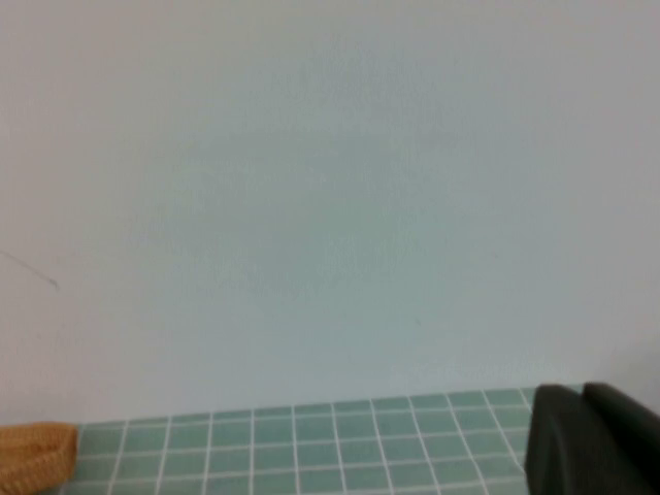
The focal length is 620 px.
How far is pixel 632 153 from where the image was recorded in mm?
581

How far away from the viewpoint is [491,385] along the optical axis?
2.291 ft

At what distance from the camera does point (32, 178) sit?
51.1 centimetres

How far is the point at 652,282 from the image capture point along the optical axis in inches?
25.92

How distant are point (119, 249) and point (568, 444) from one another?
1.669 feet

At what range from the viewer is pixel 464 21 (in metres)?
0.501

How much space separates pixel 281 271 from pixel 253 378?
0.431 feet

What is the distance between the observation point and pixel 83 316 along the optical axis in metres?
0.579

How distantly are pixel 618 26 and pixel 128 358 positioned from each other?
53.2 centimetres

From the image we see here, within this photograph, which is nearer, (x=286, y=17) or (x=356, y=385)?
(x=286, y=17)

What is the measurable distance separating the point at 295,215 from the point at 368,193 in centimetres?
6.9

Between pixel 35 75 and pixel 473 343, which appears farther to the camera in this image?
pixel 473 343

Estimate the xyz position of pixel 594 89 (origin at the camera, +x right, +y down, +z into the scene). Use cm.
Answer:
(23.8, -14.4, 54.6)

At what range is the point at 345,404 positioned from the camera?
2.197 ft

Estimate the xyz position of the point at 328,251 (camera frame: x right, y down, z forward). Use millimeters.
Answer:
(7, -3, 583)

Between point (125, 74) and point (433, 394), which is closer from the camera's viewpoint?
point (125, 74)

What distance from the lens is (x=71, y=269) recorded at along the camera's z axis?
0.555 meters

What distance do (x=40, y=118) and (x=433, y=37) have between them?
1.041ft

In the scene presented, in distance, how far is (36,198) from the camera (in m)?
0.519

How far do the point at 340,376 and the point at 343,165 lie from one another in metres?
0.240

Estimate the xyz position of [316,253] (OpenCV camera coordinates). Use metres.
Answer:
(-0.005, -0.001, 0.582)
